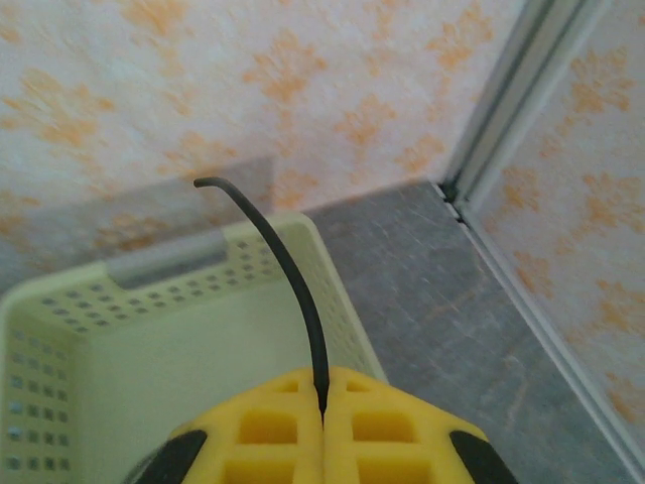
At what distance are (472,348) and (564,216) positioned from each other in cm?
15.0

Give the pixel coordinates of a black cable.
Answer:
[287,267]

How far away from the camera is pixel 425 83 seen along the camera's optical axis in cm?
33.0

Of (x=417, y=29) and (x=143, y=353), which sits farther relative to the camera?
(x=143, y=353)

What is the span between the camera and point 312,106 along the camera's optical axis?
0.30m

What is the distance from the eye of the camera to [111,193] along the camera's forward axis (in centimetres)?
29.2

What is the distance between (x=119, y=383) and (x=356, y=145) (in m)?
0.28

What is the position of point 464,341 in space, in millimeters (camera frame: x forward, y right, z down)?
(341, 119, 89)

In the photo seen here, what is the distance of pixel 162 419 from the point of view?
11.26 inches

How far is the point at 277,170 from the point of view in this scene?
346mm

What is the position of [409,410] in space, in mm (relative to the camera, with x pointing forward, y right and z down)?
(70, 15, 31)

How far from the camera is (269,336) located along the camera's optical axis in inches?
12.80

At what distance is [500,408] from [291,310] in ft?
0.61

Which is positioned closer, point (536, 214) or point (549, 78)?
point (549, 78)

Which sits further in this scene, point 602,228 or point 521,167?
point 521,167

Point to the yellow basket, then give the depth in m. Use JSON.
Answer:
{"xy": [60, 303], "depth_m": 0.264}

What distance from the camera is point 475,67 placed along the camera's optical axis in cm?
33.8

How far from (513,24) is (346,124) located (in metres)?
0.15

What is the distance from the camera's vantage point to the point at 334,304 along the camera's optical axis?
10.95 inches
